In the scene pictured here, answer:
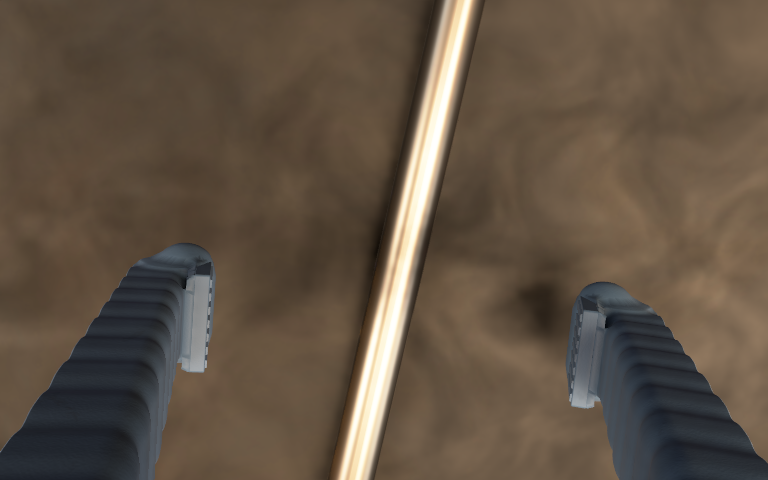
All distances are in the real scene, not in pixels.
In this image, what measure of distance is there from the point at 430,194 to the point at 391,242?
0.089ft

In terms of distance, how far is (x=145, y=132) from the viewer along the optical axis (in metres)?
0.33

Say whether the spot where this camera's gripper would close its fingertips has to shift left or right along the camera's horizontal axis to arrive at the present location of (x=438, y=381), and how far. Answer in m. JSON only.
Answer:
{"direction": "right", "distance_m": 0.023}

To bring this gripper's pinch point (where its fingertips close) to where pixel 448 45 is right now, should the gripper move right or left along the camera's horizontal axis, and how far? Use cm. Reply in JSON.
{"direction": "right", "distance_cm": 2.4}

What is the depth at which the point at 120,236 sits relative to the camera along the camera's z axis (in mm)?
332

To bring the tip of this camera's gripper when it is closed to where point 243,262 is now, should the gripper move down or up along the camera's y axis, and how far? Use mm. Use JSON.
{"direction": "up", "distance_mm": 23}

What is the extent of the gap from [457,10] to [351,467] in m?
0.21

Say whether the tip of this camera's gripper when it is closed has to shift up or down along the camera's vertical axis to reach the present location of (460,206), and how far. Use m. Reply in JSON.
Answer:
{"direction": "up", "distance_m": 0.049}

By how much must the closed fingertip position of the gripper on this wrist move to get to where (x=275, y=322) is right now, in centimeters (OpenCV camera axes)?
(-5.5, 0.6, 3.5)

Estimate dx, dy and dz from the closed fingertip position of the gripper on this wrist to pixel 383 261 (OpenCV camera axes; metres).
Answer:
(-0.004, -0.024, 0.012)

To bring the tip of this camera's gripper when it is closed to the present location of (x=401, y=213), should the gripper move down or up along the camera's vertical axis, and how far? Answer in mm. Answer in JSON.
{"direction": "up", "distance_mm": 45}

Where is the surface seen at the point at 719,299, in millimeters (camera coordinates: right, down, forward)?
(158, 28, 333)

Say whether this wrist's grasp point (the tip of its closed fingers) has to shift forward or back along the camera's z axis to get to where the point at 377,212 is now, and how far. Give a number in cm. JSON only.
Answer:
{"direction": "forward", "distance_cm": 2.8}

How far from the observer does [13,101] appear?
1.066 feet

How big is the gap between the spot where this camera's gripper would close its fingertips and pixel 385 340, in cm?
1.8

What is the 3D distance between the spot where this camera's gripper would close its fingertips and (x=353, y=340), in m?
0.04

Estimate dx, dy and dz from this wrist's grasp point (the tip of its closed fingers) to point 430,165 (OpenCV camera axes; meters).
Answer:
(0.017, -0.066, 0.005)

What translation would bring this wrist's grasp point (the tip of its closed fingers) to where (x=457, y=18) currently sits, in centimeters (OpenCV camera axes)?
(2.8, -12.7, -0.3)

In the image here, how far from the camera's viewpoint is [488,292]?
0.33 meters
